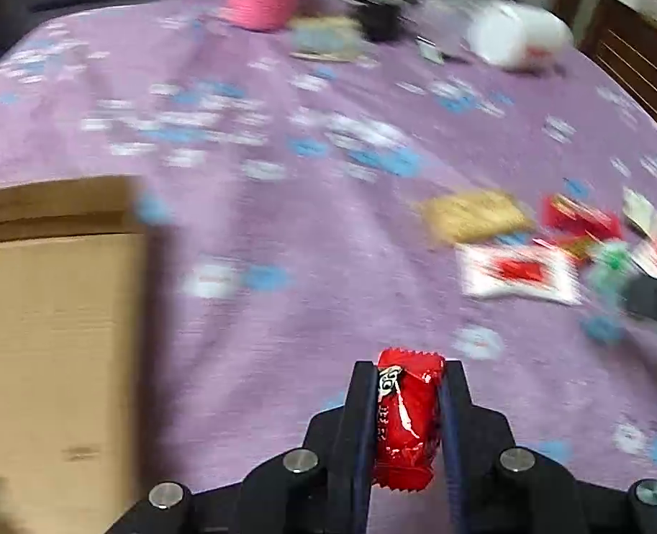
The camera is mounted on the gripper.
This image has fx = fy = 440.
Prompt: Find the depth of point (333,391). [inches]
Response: 8.0 inches

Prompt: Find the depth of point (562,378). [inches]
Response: 8.5 inches

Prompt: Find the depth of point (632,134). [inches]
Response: 16.6 inches

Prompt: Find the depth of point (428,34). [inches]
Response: 20.1 inches

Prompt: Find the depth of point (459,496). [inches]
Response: 2.6 inches

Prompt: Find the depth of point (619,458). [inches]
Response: 7.2 inches

